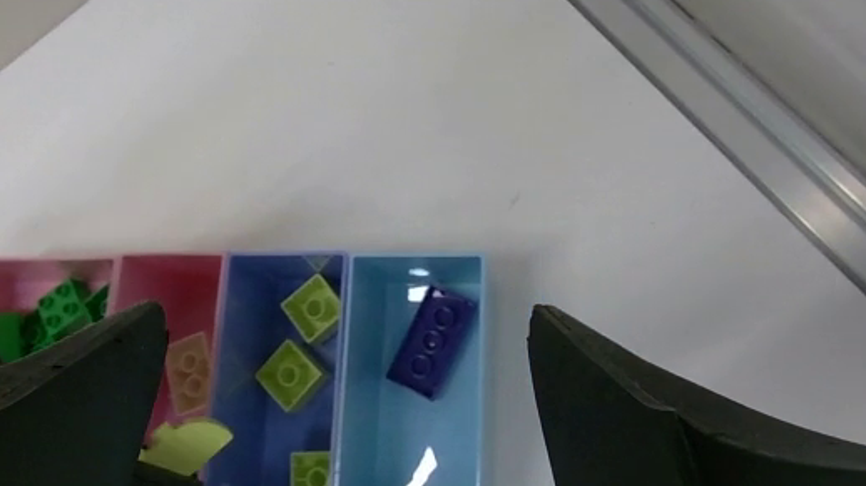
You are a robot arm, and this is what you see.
**A scanner reads this picture one horizontal line at a time, beginning with the bottom line. Which of the dark blue lego located at <430, 346> or the green lego located at <308, 463> does it reach first?**
The green lego.

**If you crop this photo from the bottom edge upward, is the green lego located at <308, 463> the last of the two to be cut away, compared with the dark blue lego located at <430, 346>?**
No.

